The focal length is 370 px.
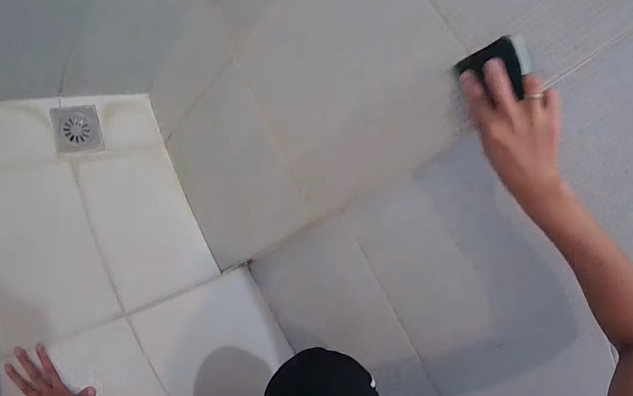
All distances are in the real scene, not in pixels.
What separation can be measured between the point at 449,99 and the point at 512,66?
3.50 inches

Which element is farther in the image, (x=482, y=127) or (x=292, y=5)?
(x=292, y=5)

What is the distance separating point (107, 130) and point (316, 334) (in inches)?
23.24

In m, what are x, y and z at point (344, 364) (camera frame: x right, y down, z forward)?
(0.035, 0.223, 0.449)

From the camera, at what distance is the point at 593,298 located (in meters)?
0.275

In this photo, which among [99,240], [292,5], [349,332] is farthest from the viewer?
[349,332]

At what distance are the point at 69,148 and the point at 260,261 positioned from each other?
1.481 ft

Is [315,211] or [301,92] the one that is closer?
[301,92]

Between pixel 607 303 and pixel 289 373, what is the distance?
37.3cm

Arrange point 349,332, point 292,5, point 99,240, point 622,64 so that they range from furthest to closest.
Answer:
point 349,332, point 99,240, point 292,5, point 622,64

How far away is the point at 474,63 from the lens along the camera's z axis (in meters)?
0.345

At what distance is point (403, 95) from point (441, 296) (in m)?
0.307

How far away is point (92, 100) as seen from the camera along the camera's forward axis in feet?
2.147

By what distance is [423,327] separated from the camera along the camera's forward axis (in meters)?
0.548

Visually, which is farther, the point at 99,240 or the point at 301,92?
the point at 99,240

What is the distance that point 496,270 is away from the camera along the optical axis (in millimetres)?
459

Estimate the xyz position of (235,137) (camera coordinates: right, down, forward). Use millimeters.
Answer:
(-142, -103, 619)

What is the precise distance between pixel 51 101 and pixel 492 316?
0.902 metres

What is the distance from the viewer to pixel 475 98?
34.3 cm

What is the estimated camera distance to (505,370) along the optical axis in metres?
0.465

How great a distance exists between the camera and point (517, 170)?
1.030ft

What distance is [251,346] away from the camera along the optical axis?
685mm

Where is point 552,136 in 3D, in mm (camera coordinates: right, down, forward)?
(227, -54, 294)
